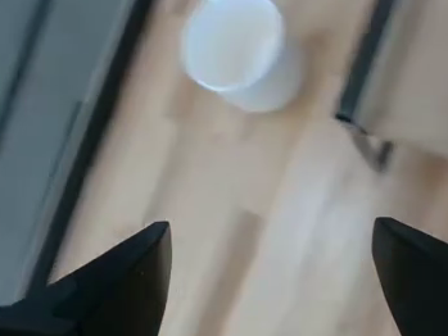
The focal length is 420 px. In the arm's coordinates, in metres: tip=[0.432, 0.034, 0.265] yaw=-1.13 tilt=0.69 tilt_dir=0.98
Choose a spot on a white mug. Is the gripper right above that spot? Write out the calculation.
White mug: at (240, 53)
Going straight down, the gripper lands at: (369, 254)
Gap right in the image ≈ -0.080 m
Gap up in the image ≈ 0.159 m
Image right, in the arm's axes = (cos(yaw), sin(yaw)) = (cos(-1.13), sin(-1.13)) = (0.427, -0.904)
Image up, in the arm's axes = (-sin(yaw), cos(yaw)) = (0.904, 0.427)
Move = gap right × image right + gap up × image up = -0.080 × (0.427, -0.904) + 0.159 × (0.904, 0.427) = (0.110, 0.140) m
New position = tip + move = (0.432, 0.034) + (0.110, 0.140) = (0.542, 0.174) m
Distance to move = √(0.110² + 0.140²) = 0.178 m
Lined up (within 0.02 m)? 0.178 ≥ 0.02, so no
